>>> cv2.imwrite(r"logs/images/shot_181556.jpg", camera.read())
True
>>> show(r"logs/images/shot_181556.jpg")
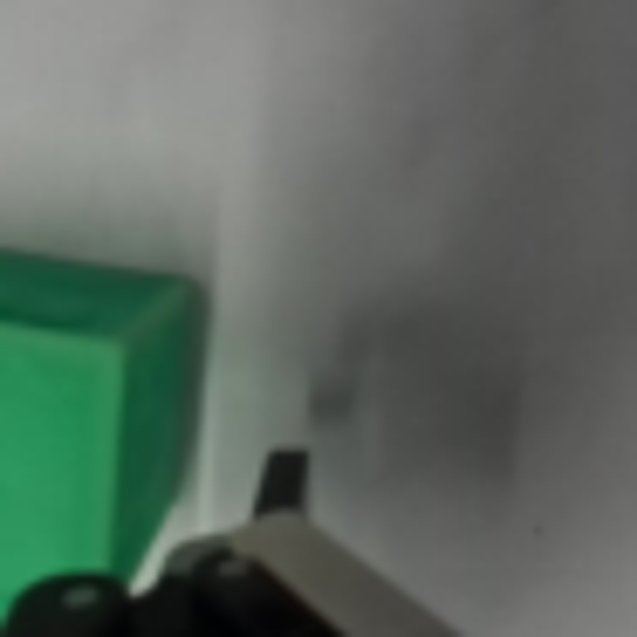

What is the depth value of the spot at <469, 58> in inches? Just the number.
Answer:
6.4
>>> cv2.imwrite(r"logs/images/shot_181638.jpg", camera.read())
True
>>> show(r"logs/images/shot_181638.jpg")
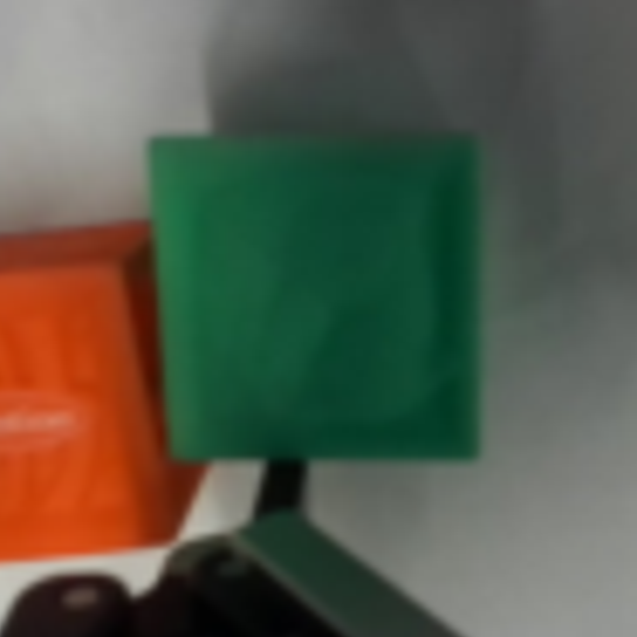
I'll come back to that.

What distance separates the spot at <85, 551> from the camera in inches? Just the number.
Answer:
5.9
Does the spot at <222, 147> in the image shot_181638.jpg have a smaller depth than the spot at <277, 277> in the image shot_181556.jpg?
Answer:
Yes.
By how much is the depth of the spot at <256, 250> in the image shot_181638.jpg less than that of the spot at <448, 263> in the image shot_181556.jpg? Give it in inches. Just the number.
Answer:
1.5
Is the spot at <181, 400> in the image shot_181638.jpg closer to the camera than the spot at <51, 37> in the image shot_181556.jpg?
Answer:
Yes.
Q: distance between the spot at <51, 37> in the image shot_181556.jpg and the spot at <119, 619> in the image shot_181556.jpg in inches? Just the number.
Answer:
4.6
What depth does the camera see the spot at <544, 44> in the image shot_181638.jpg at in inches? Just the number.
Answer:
6.8
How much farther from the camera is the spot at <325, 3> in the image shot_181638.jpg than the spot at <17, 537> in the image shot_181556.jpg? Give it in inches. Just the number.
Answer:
1.7
